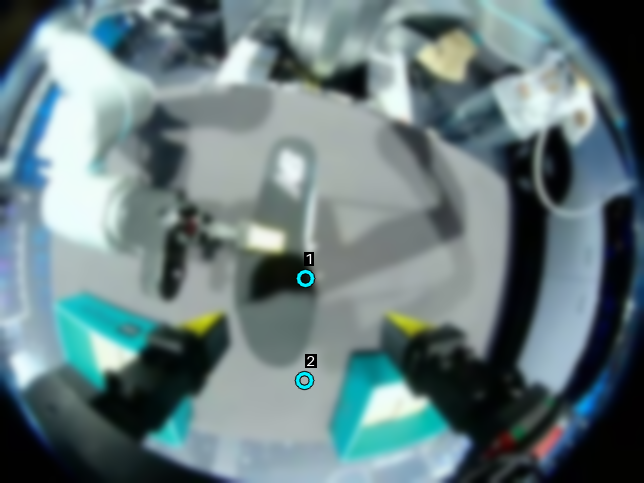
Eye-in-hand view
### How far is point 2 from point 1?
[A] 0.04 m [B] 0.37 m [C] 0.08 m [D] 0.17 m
[B] 0.37 m

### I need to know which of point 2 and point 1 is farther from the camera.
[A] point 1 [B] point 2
[B] point 2

